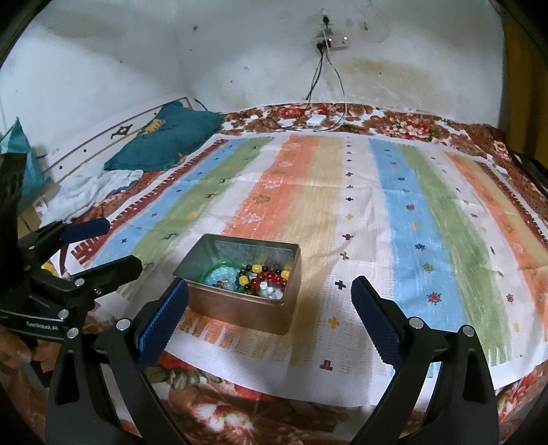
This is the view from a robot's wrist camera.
Distance of the floral bedspread at pixel (376, 116) from the lens, in cm?
Roughly 84.9 cm from the viewpoint.
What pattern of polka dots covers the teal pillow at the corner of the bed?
No polka dots; it is plain teal.
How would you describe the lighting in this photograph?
The scene is brightly and fairly evenly lit, with the bed and wall clearly visible.
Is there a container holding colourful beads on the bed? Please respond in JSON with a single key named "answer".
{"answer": "yes"}
How much farther than the jewelry at pixel (253, 277) is point (101, 262) from the camera, in cm?
5.7 cm behind.
I'd like to know which is nearer the camera: point (310, 226) or the tin at pixel (240, 308).
The tin at pixel (240, 308) is nearer.
am i right that point (237, 103) is further from camera than point (380, 239)
yes
